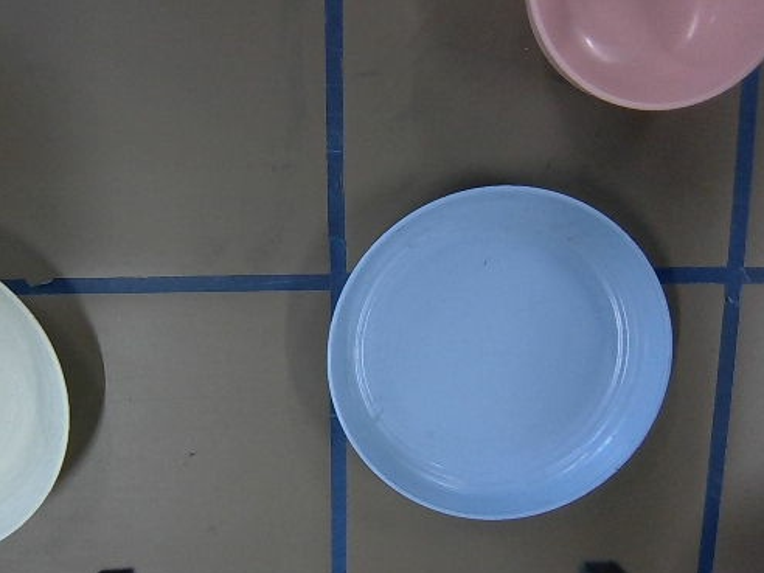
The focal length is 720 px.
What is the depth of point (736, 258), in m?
0.435
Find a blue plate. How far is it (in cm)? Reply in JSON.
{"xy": [499, 350], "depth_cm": 44.6}
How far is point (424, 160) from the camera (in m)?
0.429
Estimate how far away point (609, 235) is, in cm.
41.4
